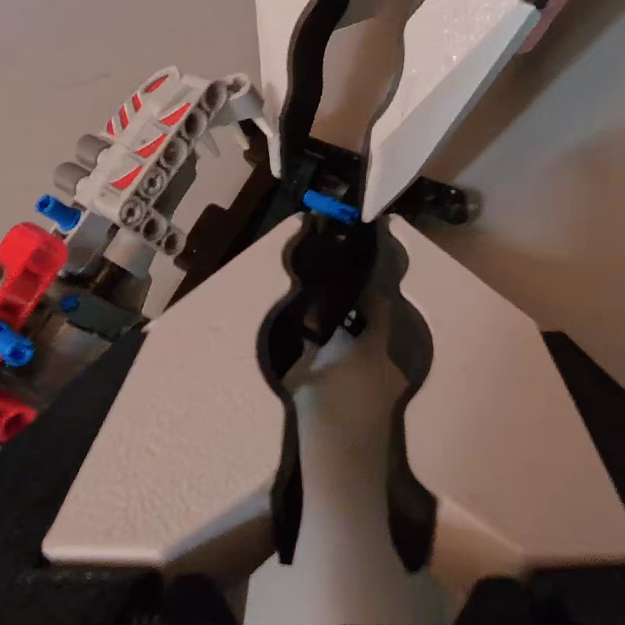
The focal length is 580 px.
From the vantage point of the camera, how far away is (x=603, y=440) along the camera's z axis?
7.6 cm

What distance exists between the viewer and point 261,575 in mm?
171

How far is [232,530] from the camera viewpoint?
69mm

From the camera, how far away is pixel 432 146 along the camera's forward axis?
0.136m

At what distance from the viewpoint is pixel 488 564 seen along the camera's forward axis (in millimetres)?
66

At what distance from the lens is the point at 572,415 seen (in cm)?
8.0
